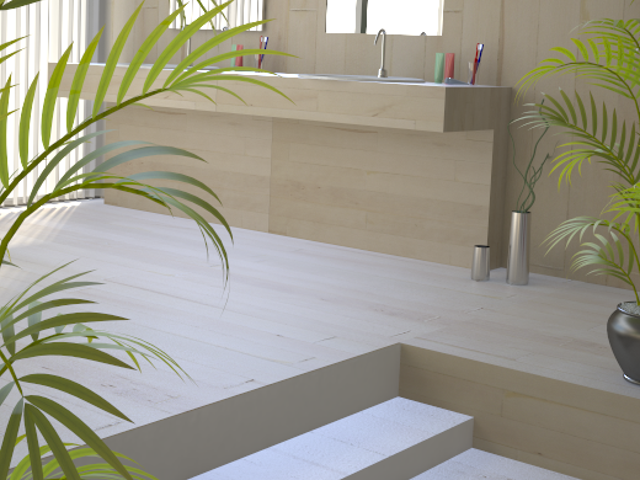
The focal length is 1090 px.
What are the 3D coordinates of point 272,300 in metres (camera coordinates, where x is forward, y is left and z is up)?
(3.89, 0.17, -0.21)

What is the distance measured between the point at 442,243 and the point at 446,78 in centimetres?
72

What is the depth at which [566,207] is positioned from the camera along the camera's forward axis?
4.47m

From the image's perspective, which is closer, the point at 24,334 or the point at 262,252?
the point at 24,334

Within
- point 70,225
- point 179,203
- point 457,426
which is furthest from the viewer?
point 70,225

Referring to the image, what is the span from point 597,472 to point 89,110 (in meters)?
3.83

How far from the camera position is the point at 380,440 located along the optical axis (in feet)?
9.99

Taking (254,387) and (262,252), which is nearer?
(254,387)

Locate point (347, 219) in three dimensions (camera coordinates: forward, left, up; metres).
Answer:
(5.01, -0.13, 0.09)

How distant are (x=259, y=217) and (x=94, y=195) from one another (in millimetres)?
1197

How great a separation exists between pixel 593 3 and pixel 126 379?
249cm

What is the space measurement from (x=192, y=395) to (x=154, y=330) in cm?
66

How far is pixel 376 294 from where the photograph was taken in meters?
4.06

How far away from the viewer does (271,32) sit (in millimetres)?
5346

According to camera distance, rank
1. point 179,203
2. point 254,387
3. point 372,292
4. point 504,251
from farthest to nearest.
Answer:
point 504,251
point 372,292
point 254,387
point 179,203

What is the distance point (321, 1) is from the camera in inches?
202

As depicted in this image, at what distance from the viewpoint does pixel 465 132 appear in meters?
4.57

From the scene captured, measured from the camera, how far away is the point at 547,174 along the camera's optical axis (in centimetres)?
451

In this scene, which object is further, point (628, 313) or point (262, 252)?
point (262, 252)

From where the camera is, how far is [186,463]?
2704 mm

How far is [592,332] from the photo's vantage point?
363 cm

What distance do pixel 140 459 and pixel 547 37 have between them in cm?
266

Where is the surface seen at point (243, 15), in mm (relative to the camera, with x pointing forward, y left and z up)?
(5417, 387, 1129)
